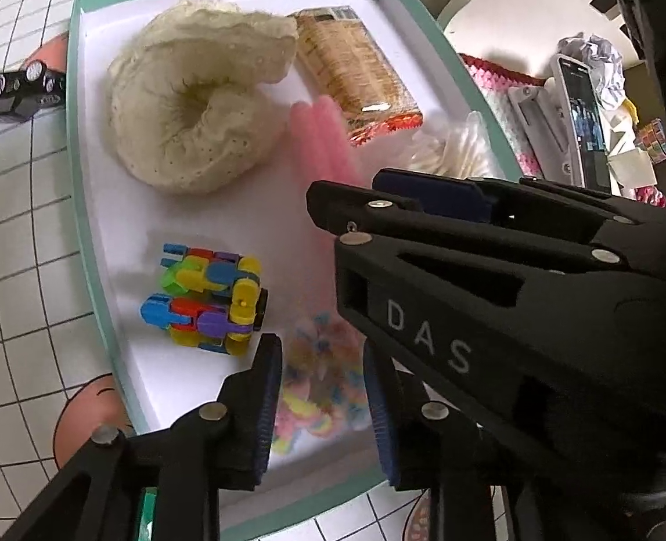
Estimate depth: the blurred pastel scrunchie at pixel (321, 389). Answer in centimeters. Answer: Around 14.6 cm.
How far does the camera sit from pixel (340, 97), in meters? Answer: Around 0.174 m.
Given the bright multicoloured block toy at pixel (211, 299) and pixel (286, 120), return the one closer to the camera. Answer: The bright multicoloured block toy at pixel (211, 299).
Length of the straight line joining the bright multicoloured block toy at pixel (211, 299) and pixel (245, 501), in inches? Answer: Around 3.8 in.
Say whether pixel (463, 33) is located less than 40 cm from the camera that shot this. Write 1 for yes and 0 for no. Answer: 1
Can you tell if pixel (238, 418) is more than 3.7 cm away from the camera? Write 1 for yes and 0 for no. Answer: 1
